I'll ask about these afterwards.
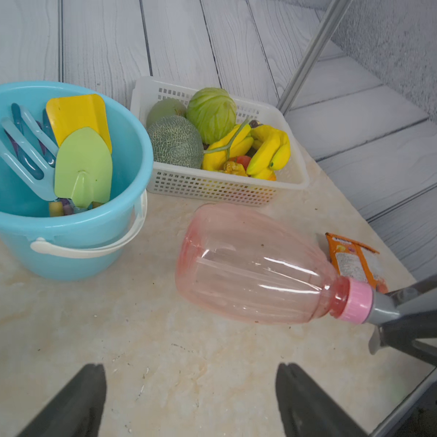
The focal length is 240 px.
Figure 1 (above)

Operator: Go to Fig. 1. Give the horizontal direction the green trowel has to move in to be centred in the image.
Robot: Right.
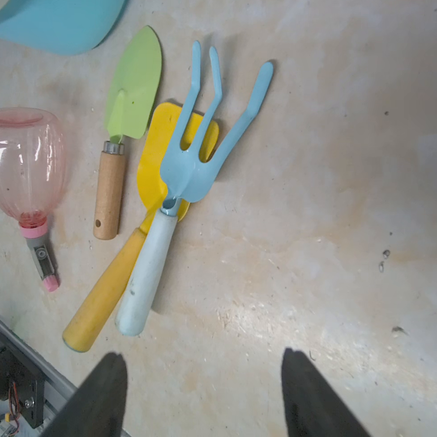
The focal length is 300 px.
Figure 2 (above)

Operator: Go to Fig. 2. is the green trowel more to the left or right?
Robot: Left.
